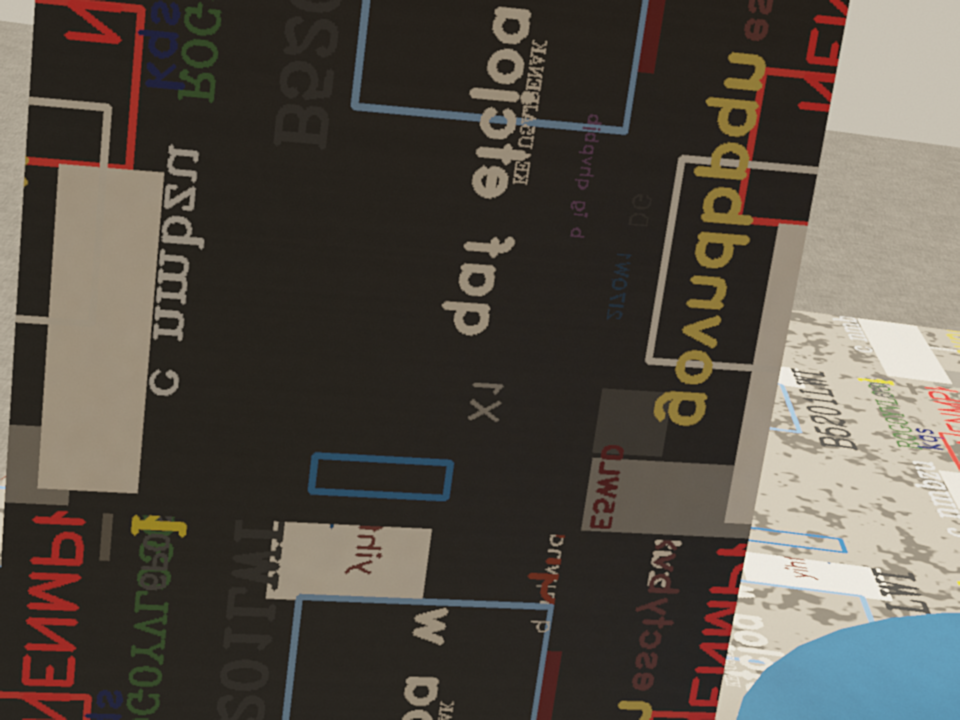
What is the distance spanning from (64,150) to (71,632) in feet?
0.39

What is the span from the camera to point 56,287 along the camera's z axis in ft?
1.52

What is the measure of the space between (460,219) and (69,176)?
0.09m

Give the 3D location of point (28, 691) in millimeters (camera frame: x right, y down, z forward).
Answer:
(-110, 81, 497)

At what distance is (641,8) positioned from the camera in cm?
46.7

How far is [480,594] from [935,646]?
0.750 feet

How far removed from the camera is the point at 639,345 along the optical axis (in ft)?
1.62

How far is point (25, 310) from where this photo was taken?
465 mm

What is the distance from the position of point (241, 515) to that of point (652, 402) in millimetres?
104

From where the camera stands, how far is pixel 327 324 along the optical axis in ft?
1.57

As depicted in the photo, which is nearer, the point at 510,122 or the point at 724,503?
the point at 510,122

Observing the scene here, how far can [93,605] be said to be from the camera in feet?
1.62

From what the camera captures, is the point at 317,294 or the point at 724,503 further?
the point at 724,503

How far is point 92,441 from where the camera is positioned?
0.48m

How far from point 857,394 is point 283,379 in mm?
532

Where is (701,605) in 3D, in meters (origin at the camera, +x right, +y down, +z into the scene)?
(0.057, 0.063, 0.522)

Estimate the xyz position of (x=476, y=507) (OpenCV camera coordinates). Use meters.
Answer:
(-0.001, 0.036, 0.502)

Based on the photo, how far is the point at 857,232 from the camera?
162.33 inches

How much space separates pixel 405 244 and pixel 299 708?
123mm

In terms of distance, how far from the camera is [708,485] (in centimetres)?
51.1
